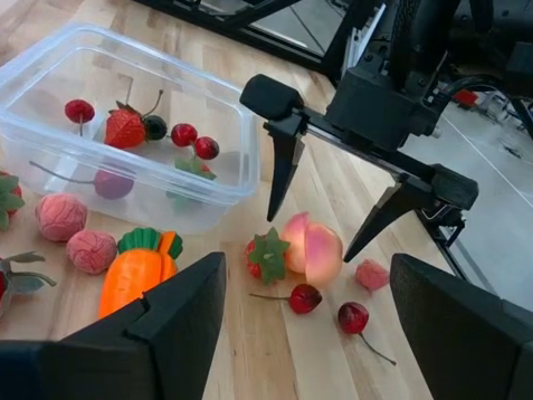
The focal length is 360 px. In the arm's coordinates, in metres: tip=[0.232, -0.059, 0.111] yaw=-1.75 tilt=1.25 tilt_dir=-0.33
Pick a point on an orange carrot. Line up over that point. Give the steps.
Orange carrot: pixel (134, 274)
Spot straight below the gripper: below the picture
Offset right in the picture ≈ -0.051 m
Offset up in the picture ≈ 0.052 m
Picture right, in the arm's axes = (cos(yaw), sin(yaw)) = (cos(-1.75), sin(-1.75)) = (-0.178, -0.984)
Picture up, in the arm's axes = (-sin(yaw), cos(yaw)) = (0.984, -0.178)
Move = offset right × picture right + offset up × picture up = -0.051 × (-0.178, -0.984) + 0.052 × (0.984, -0.178) = (0.060, 0.041) m
Target = tip + move = (0.232, -0.059) + (0.060, 0.041) = (0.292, -0.018) m
Distance to move = √(0.060² + 0.041²) = 0.073 m
Lined up to begin with (within 0.02 m)? 0.073 ≥ 0.02, so no
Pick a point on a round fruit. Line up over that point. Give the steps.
Round fruit: pixel (313, 248)
Spot straight below the gripper: below the picture
Offset right in the picture ≈ 0.066 m
Offset up in the picture ≈ 0.122 m
Picture right, in the arm's axes = (cos(yaw), sin(yaw)) = (cos(-1.75), sin(-1.75)) = (-0.178, -0.984)
Picture up, in the arm's axes = (-sin(yaw), cos(yaw)) = (0.984, -0.178)
Move = offset right × picture right + offset up × picture up = 0.066 × (-0.178, -0.984) + 0.122 × (0.984, -0.178) = (0.108, -0.087) m
Target = tip + move = (0.232, -0.059) + (0.108, -0.087) = (0.340, -0.146) m
Distance to move = √(0.108² + (-0.087)²) = 0.139 m
Lined up to begin with (within 0.02 m)? 0.139 ≥ 0.02, so no
